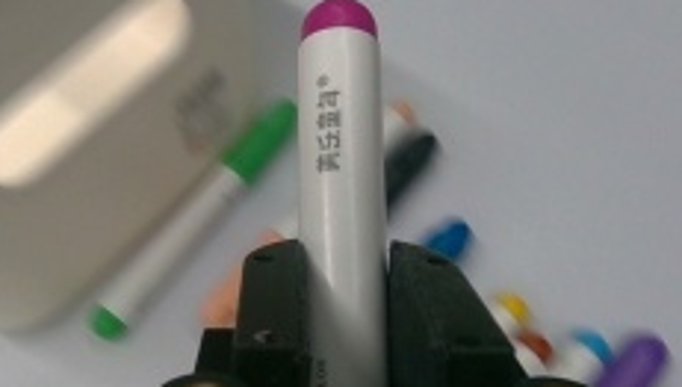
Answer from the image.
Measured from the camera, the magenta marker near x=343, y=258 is 97 millimeters away.
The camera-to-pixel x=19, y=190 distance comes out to 195 millimeters.
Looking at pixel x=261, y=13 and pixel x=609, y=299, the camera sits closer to pixel x=609, y=299.
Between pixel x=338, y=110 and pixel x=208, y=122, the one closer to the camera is pixel x=338, y=110.
